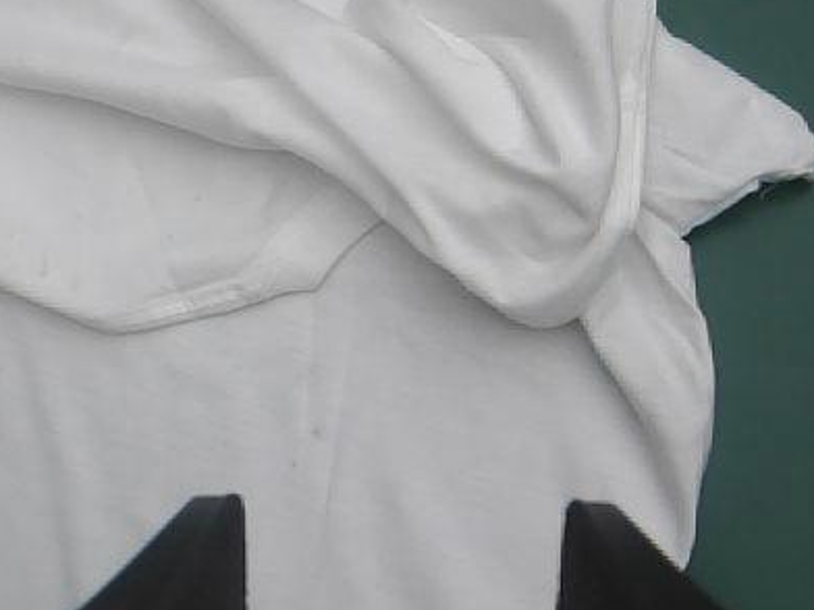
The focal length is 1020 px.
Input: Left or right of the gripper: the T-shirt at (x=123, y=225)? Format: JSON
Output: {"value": "left"}
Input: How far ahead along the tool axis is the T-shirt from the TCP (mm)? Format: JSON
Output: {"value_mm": 321}
